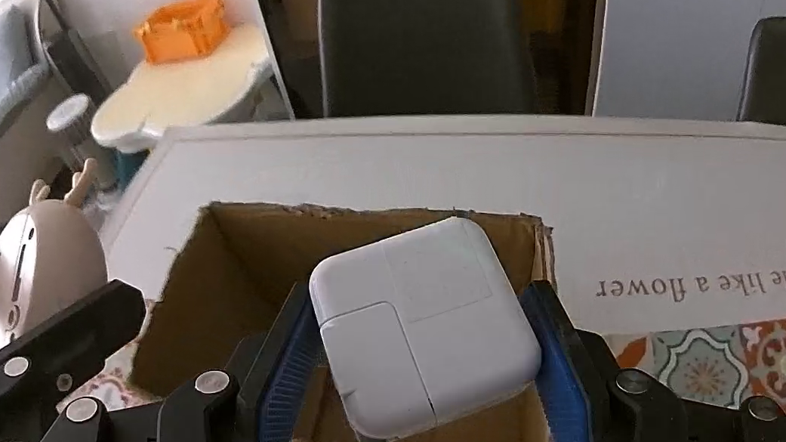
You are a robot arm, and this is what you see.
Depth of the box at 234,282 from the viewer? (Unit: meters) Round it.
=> 0.34 meters.
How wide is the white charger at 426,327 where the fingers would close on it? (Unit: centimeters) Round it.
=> 4 centimeters.
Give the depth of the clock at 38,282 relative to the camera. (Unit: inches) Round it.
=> 4 inches.
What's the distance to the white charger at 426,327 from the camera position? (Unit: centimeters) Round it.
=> 9 centimeters.
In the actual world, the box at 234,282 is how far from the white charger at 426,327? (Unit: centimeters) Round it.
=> 29 centimeters.
